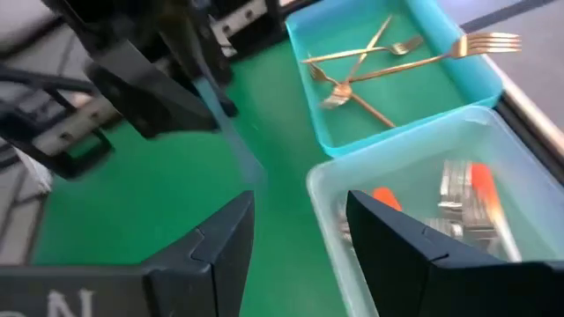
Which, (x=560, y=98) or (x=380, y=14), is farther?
(x=560, y=98)

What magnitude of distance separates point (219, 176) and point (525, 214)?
36.3 cm

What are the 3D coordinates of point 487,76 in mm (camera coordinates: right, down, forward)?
(212, -83, 290)

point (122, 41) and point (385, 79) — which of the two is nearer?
point (122, 41)

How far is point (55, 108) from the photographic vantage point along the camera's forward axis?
6.68 inches

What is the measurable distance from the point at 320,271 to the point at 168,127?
9.02 inches

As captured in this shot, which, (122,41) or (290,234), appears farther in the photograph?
(290,234)

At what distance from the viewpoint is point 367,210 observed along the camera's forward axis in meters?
0.089

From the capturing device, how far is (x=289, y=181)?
1.260 ft

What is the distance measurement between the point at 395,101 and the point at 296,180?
0.550 feet

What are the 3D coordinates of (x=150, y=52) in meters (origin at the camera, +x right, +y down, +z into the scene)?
(-0.082, -0.066, 0.179)

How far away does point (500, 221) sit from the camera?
276 millimetres

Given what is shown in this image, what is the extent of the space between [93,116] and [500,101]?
1.297 ft

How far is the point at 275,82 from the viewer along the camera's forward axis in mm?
483

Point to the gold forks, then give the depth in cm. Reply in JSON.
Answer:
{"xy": [402, 47], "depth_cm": 41.4}

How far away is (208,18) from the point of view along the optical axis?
18.2 centimetres

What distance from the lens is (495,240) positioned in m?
0.270

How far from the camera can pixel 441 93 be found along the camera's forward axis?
1.185ft
